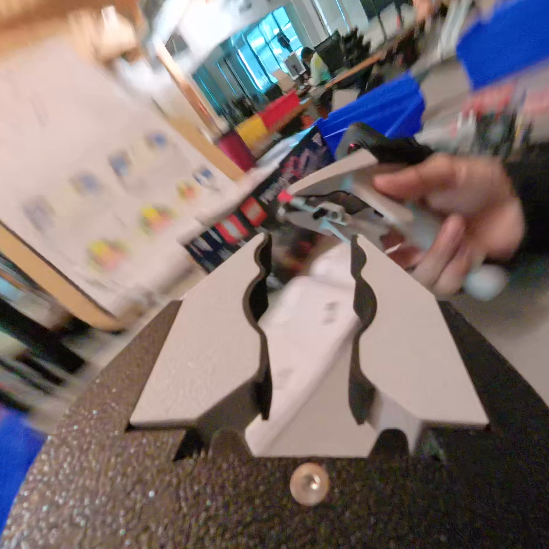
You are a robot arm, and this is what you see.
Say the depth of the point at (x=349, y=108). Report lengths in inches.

29.6 in

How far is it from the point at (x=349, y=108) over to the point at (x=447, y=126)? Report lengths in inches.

18.1 in

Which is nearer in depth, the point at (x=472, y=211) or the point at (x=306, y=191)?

The point at (x=306, y=191)

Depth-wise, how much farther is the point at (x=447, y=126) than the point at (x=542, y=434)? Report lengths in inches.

11.8 in

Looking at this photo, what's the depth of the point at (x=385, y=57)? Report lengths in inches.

118.7 in

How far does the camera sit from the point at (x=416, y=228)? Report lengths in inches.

8.3 in

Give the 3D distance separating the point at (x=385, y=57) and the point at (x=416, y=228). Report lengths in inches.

145.9 in

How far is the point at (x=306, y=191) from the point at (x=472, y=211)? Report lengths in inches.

5.3 in

